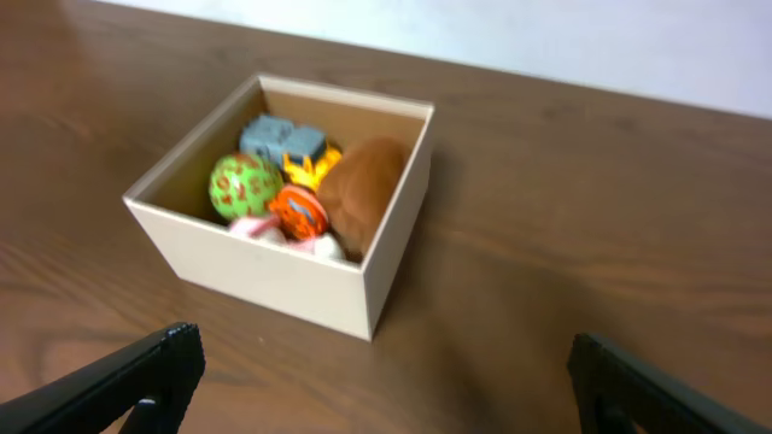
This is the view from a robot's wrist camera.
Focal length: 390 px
### In which direction and by how much should the end effector translate sideways to align with the orange disc toy at 296,205 (cm)? Roughly is fine. Format: JSON Count left as positive.
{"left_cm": 7}

### how far in front of the tool tip is the orange disc toy at 296,205, along the approach
(in cm) Roughly is fine. Format: JSON
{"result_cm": 23}

### How far forward until the jaws are level with the brown plush at 357,186 (cm)? Roughly is fine. Format: JSON
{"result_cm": 23}

